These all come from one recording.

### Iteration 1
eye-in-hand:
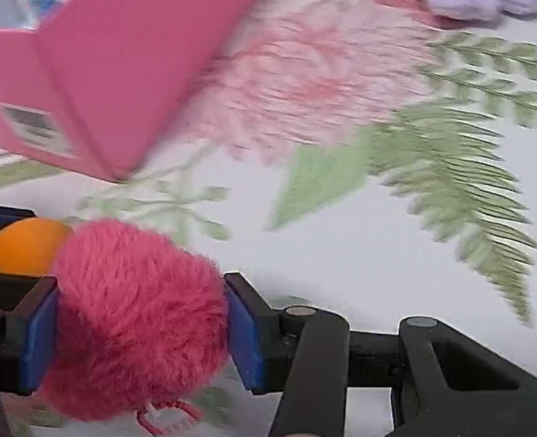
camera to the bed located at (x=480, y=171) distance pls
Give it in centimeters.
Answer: 26.2

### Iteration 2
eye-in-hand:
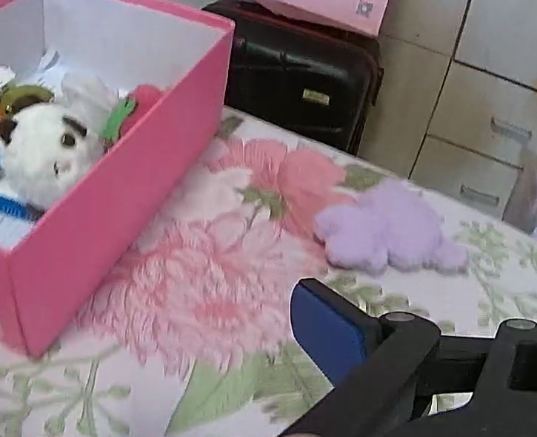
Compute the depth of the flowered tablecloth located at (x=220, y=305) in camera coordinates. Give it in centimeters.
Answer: 37.7
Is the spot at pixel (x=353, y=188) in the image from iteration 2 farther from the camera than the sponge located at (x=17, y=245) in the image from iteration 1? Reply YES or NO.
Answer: YES.
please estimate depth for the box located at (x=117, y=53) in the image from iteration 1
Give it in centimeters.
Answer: 26.7
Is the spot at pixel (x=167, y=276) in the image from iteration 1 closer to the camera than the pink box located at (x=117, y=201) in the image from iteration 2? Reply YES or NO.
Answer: YES.
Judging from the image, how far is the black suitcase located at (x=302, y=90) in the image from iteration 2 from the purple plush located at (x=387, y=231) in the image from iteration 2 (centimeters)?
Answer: 58.5
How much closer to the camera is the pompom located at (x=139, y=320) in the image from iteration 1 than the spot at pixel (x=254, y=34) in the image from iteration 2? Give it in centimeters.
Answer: 81.6
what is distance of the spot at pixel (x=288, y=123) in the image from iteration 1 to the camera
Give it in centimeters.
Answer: 30.5
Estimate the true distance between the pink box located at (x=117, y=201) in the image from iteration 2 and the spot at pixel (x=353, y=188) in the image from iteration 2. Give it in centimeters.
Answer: 22.7
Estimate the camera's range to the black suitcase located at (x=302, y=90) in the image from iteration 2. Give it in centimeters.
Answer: 94.7
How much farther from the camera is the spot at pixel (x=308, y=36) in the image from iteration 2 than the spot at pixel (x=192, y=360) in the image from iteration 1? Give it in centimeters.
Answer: 81.4
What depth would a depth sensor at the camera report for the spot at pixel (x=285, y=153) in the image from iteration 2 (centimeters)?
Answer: 50.3
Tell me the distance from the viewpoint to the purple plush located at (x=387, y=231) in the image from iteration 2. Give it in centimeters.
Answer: 41.0
